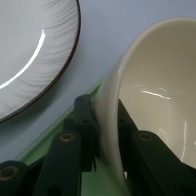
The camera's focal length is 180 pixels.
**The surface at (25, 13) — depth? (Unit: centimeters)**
Around 13.2 centimeters.

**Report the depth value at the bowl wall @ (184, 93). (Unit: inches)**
Its depth is about 5.5 inches.

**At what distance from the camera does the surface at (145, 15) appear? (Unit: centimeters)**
Around 21.1 centimeters.

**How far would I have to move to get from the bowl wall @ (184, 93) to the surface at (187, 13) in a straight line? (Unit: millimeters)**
roughly 163 millimeters

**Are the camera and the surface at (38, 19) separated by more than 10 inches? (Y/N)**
N.

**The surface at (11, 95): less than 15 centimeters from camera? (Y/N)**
Y.

